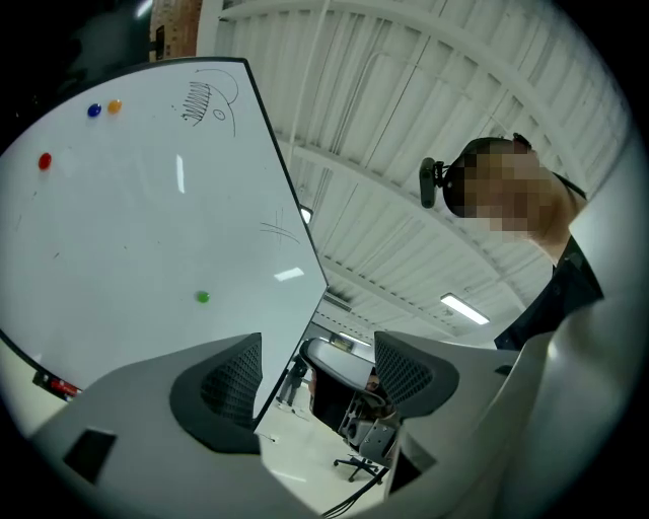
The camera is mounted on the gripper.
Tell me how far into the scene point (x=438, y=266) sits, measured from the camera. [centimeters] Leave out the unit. 189.9
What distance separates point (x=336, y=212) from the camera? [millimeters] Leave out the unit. 2034
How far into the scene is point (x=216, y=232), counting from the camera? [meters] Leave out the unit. 0.351
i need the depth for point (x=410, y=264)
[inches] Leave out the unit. 83.3
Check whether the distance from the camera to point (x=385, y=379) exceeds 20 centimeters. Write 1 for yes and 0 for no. 0
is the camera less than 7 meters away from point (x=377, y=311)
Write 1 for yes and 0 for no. 1
